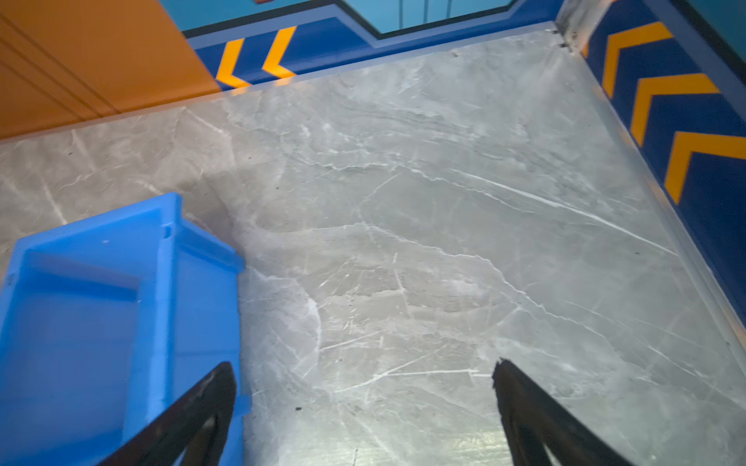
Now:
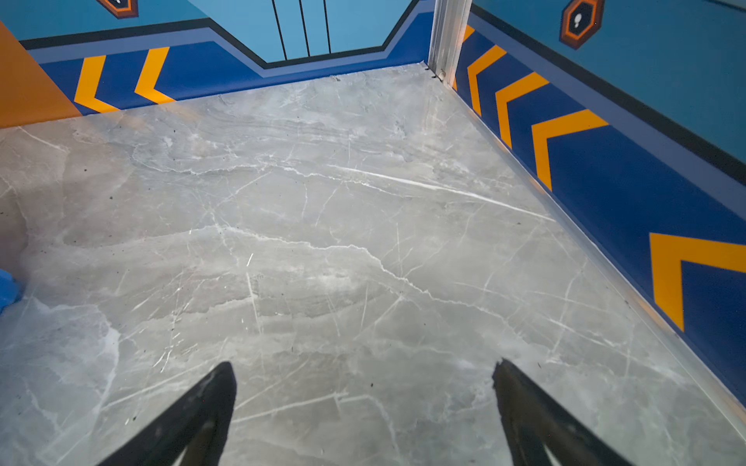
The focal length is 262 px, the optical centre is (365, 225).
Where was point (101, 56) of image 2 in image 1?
[241, 39]
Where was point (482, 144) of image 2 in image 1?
[613, 155]
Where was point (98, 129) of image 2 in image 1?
[245, 112]
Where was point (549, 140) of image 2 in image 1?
[695, 154]
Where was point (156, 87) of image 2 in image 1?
[280, 63]
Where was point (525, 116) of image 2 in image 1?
[672, 119]
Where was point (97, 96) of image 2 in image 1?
[233, 73]
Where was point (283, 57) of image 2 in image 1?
[398, 26]
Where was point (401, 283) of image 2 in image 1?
[520, 295]
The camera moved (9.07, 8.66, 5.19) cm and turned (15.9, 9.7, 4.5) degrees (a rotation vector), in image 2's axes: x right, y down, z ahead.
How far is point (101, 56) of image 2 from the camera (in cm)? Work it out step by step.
Same point in image 1: (241, 39)
Lens distortion: small, but non-square pixels can throw off triangulation
Depth ≈ 36.4 cm
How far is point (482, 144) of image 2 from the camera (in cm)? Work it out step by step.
Same point in image 1: (613, 155)
Lens distortion: small
Corrected for the turn = (613, 155) rotated by (-15.9, -9.7, -4.5) degrees = (530, 219)
Parallax in y = 219 − 144 = 75 px
Pixels from centre = 219 − 225 = -6 px
Depth = (focal length × move down − pixels from centre × move ahead) / parallax = (262 × 8.66 − (-6) × 5.19) / 75 = (2268.92 − (-31.14)) / 75 = 2300.06 / 75 = 30.7 cm
